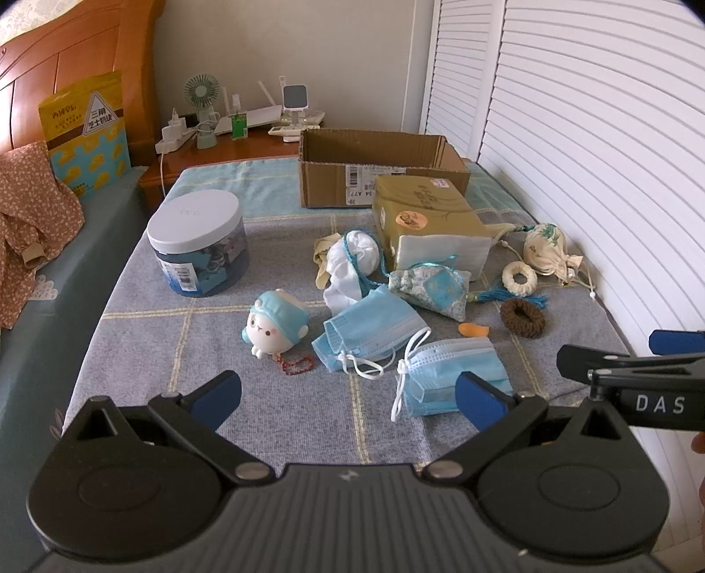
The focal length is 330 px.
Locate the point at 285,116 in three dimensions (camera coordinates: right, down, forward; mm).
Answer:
(-188, -531, 858)

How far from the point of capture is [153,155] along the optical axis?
0.76 m

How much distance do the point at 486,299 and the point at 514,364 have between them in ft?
0.26

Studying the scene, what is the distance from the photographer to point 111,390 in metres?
0.22

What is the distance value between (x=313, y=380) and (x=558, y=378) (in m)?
0.21

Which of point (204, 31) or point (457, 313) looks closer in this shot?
point (457, 313)

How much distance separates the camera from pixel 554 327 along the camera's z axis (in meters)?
0.28

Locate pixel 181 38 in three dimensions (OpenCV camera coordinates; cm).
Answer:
(-52.7, -81.1, 69.0)

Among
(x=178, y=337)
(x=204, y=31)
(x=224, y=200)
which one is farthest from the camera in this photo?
(x=204, y=31)

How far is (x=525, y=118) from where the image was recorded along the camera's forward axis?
0.44 m

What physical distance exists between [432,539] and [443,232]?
0.28 m

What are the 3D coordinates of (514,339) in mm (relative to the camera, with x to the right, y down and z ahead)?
(156, 41, 278)

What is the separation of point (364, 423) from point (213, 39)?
1.11 m

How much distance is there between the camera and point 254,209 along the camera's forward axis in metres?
0.42

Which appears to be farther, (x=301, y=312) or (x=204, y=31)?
(x=204, y=31)

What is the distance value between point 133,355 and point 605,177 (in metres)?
0.56

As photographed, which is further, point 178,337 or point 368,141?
point 368,141

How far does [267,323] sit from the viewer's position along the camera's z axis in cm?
23.6

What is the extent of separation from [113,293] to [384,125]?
1018 millimetres

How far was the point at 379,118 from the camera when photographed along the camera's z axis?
39.85 inches

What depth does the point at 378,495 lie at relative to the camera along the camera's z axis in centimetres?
5.2

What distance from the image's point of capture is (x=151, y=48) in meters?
0.61

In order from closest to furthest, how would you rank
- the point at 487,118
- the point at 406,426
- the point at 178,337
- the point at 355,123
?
the point at 406,426 < the point at 178,337 < the point at 487,118 < the point at 355,123
